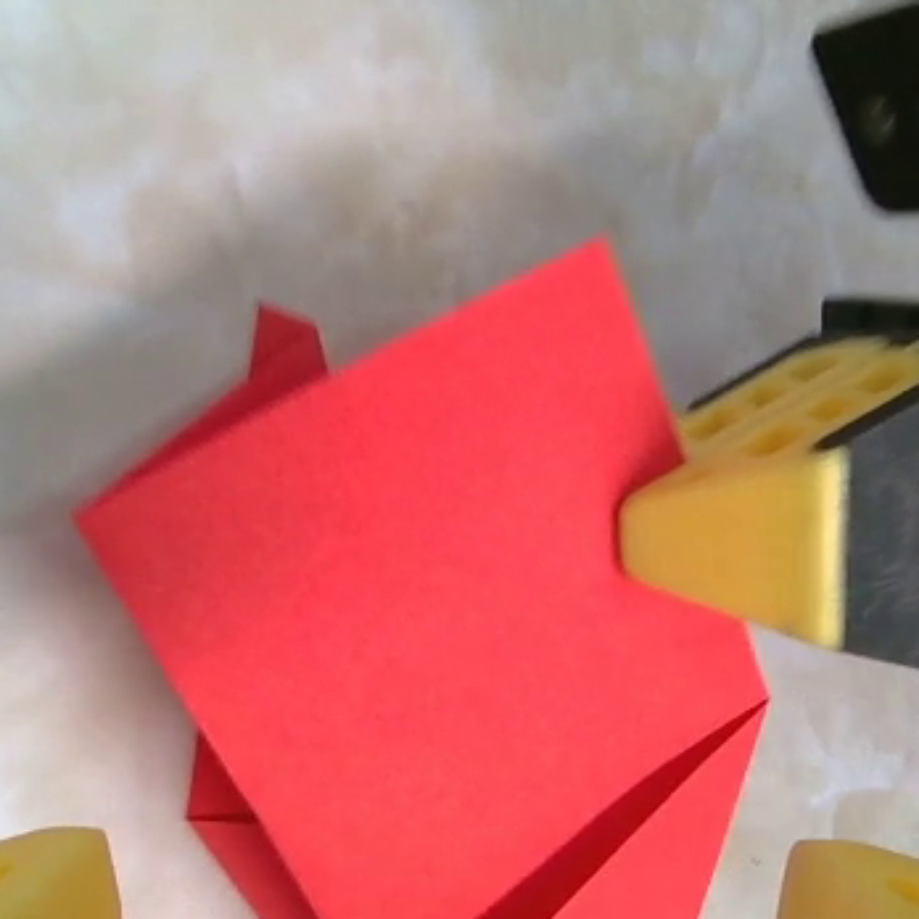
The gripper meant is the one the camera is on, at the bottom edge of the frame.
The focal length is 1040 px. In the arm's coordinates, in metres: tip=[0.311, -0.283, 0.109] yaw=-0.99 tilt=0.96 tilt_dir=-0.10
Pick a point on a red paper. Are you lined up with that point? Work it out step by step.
Red paper: at (474, 759)
Going straight down, the gripper lands at: (45, 826)
Offset right in the image ≈ 0.056 m
Offset up in the image ≈ 0.011 m
Image right, in the arm's axes = (cos(yaw), sin(yaw)) = (cos(-0.99), sin(-0.99)) = (0.549, -0.836)
Image up, in the arm's axes = (-sin(yaw), cos(yaw)) = (0.836, 0.549)
Move = offset right × image right + offset up × image up = 0.056 × (0.549, -0.836) + 0.011 × (0.836, 0.549) = (0.040, -0.041) m
Goal = tip + move = (0.311, -0.283) + (0.040, -0.041) = (0.351, -0.324) m
Length of the move = √(0.040² + (-0.041)²) = 0.057 m
Lined up (within 0.02 m)? 0.057 ≥ 0.02, so no
